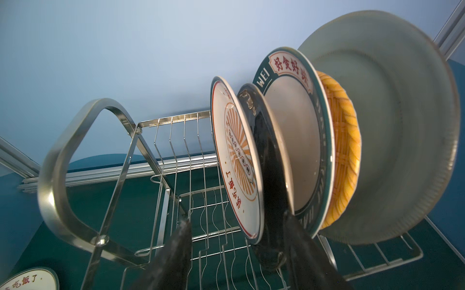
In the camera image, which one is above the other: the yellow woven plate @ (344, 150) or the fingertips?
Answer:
the yellow woven plate @ (344, 150)
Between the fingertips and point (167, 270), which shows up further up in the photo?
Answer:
the fingertips
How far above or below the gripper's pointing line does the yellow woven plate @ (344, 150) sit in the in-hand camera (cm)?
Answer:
up 1.6 cm
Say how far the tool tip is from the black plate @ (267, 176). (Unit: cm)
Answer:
about 4.3 cm
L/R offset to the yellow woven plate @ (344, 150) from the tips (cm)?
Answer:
right 9.2 cm
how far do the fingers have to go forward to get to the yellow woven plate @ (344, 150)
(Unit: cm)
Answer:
about 5.0 cm
